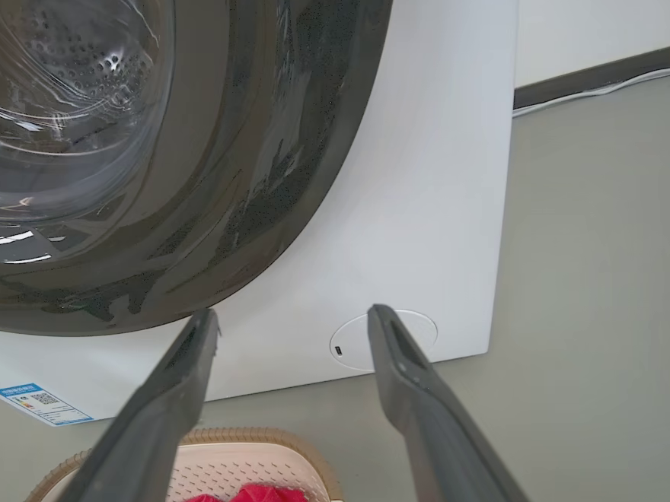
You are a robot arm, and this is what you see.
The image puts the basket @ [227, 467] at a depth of 12.6 inches.
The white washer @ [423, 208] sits 9.9 inches from the camera.
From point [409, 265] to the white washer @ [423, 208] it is 2.2 inches.
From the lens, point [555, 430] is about 14.7 inches away.
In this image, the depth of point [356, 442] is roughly 15.7 inches.
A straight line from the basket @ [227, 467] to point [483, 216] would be 11.7 inches long.
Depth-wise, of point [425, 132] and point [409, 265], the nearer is point [425, 132].
